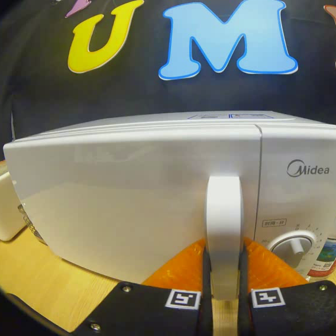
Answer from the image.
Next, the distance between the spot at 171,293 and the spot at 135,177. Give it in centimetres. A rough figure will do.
about 8cm

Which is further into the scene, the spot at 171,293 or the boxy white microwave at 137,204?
the boxy white microwave at 137,204

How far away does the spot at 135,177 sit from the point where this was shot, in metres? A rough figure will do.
about 0.13m

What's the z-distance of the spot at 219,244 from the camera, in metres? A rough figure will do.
about 0.10m

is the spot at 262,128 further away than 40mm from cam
yep

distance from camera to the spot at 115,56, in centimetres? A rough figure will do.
about 49cm

